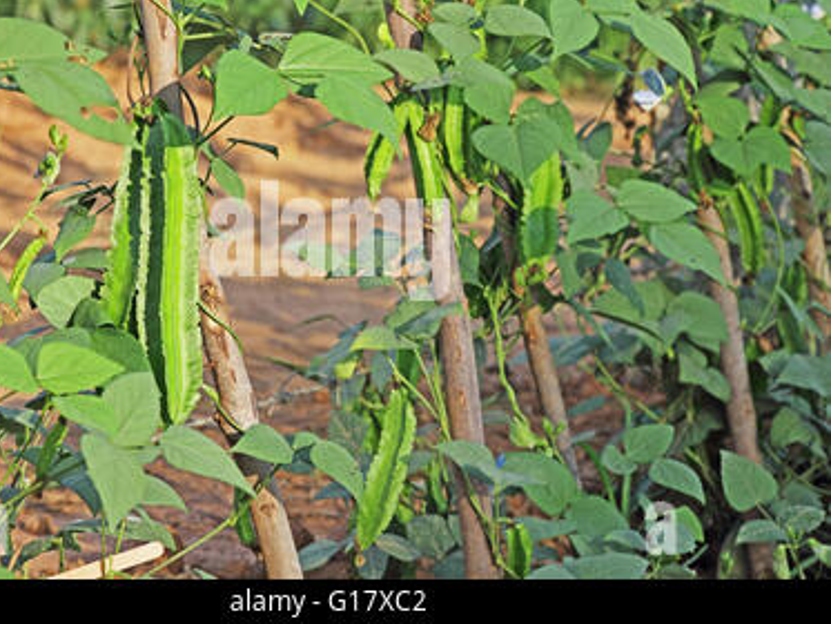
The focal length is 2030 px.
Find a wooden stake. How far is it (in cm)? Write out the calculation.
Position in the image: (734, 368)
Endpoints: (711, 203), (765, 578)
Apparent size = √((765 - 711)² + (578 - 203)²) = 379 px
Physical size ≈ 36.5 cm
Distance from the camera = focal length · physical size / apparent size = 2030 · 36.5 / 379 = 195.5 cm
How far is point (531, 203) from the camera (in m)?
1.670
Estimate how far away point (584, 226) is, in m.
1.639
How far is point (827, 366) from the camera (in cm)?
195.0
